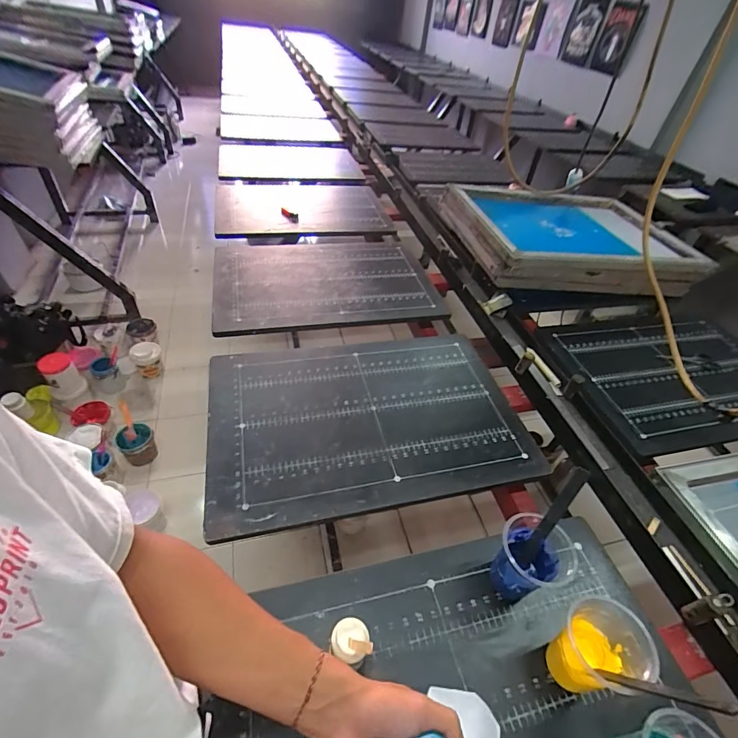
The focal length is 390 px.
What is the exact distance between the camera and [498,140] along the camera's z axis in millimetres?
2146

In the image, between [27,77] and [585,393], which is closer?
[585,393]

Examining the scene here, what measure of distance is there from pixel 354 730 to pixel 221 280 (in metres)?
1.001

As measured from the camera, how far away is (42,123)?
1295 mm

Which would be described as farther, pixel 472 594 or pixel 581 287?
pixel 581 287

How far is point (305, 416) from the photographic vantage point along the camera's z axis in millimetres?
755

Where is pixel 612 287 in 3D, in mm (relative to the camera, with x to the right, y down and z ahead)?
(640, -216, 1034)

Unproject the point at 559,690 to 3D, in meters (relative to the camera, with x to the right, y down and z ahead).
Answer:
(0.233, 0.395, 0.481)

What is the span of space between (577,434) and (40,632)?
2.615 ft

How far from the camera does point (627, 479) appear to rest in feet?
2.298

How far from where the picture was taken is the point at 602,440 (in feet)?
2.481

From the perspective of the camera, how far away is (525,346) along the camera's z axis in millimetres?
917

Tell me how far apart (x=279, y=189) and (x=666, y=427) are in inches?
53.77

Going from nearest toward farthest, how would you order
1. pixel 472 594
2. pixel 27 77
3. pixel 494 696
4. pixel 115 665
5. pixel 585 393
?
pixel 115 665, pixel 494 696, pixel 472 594, pixel 585 393, pixel 27 77

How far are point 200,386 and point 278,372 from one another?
119.5cm

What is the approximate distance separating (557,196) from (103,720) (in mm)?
1455

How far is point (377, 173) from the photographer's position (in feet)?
5.403

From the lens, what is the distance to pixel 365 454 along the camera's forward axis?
69.8 centimetres

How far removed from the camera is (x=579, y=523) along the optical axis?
642mm

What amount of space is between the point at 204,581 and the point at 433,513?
1231 mm

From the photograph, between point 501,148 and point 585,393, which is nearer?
point 585,393

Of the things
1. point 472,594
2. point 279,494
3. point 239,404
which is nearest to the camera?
point 472,594

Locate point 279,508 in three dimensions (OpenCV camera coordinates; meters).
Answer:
(-0.139, 0.218, 0.611)
